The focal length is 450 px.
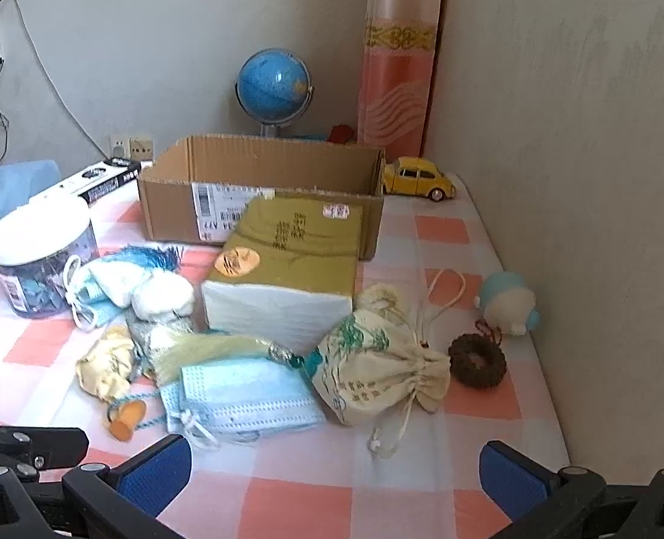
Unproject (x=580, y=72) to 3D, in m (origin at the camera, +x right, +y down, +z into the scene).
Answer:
(0.188, -0.161, 0.287)

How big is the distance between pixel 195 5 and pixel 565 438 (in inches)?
55.54

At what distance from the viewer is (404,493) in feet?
0.706

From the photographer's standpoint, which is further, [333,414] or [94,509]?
[333,414]

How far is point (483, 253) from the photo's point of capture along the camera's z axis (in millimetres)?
440

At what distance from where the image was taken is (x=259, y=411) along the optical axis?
0.236 m

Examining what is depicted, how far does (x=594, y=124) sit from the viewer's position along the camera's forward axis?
0.883ft

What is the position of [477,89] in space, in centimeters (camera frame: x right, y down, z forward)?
(20.1, -26.0, 57.6)

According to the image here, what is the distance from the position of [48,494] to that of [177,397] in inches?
6.91

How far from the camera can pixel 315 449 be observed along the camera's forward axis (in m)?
0.239

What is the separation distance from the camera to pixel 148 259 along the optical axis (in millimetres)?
348

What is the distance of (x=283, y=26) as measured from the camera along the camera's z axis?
1197 mm

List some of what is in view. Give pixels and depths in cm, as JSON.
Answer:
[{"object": "white-lidded plastic jar", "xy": [43, 263], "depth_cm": 30.1}, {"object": "small plush toy", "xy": [509, 302], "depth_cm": 31.6}, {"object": "tissue pack", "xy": [286, 269], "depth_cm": 28.5}, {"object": "crumpled yellow cloth", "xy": [109, 368], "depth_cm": 25.4}, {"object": "yellow toy car", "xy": [419, 178], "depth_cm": 53.5}, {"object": "open cardboard box", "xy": [262, 190], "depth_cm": 37.9}]

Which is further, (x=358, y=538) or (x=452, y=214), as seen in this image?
(x=452, y=214)

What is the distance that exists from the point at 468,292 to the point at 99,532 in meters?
0.357

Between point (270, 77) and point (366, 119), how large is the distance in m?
0.337

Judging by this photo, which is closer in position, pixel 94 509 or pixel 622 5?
pixel 94 509

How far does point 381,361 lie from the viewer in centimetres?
24.9
